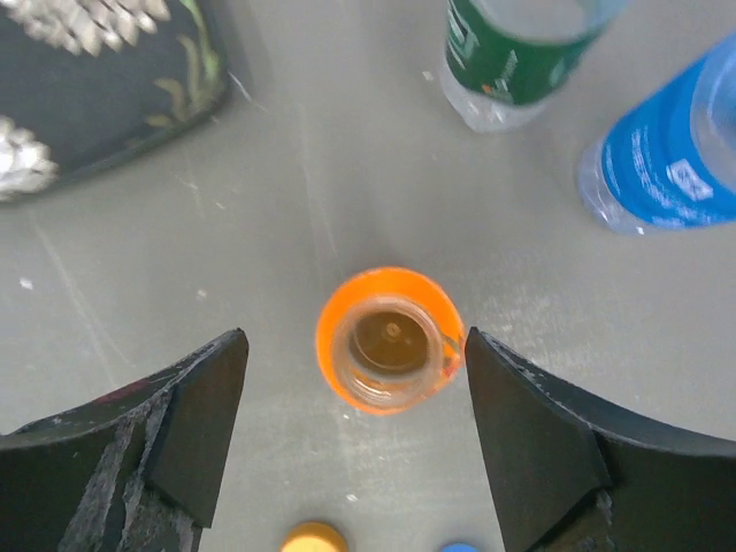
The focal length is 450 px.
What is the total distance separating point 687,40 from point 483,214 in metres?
0.153

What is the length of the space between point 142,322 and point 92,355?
3.8 centimetres

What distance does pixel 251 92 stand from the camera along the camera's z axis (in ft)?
0.893

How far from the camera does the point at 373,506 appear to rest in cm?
25.9

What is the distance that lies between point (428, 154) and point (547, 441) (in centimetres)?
20.8

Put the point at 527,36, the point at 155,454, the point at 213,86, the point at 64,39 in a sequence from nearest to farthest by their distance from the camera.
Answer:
the point at 155,454
the point at 527,36
the point at 213,86
the point at 64,39

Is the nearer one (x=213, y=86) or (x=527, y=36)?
(x=527, y=36)

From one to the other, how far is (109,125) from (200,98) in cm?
6.0

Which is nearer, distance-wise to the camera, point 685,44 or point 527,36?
point 527,36

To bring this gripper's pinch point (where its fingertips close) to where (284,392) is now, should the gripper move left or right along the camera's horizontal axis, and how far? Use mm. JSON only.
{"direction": "left", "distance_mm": 45}

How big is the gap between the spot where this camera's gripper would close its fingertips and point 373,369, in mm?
18

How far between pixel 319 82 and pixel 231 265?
12.2 centimetres

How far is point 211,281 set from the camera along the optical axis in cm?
27.0

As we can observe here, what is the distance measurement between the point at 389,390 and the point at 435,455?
0.393 feet

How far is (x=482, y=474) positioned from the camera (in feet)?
0.837

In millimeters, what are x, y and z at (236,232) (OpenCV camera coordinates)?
(-79, -28, 270)

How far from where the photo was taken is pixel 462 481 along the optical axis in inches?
10.07

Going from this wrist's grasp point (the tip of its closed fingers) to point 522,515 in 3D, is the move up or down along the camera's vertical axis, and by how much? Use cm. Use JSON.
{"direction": "down", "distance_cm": 3.1}

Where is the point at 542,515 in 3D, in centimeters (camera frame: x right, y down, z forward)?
(3.4, 4.6, 8.6)

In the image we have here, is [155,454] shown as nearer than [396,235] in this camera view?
Yes

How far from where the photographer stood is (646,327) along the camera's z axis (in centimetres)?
25.2

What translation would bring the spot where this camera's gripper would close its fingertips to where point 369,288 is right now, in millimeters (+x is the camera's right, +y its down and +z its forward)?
(4, -17, 20)

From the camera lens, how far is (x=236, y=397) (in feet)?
0.442

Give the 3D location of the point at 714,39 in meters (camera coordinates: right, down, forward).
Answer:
(0.198, -0.137, 0.255)

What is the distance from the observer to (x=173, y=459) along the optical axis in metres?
0.090

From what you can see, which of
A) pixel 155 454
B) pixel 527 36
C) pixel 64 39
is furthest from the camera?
pixel 64 39

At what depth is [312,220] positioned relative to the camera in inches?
10.51
